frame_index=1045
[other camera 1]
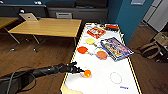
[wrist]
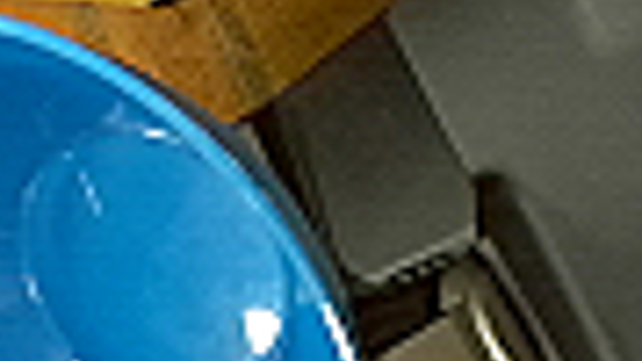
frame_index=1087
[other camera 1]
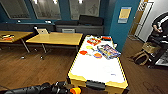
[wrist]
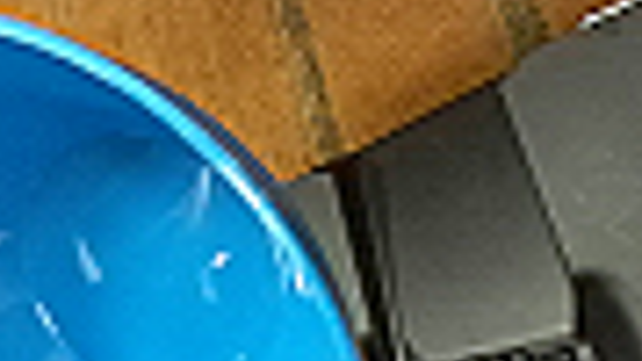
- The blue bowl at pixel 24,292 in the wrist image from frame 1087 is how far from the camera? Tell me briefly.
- Close to 193 millimetres.
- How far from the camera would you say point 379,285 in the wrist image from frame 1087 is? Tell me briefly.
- About 656 millimetres.
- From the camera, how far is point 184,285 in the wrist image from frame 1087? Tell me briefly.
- Roughly 188 millimetres from the viewpoint.
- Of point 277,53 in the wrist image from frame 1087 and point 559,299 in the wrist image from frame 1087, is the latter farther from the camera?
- No
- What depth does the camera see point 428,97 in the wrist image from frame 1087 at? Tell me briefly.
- Roughly 907 millimetres.
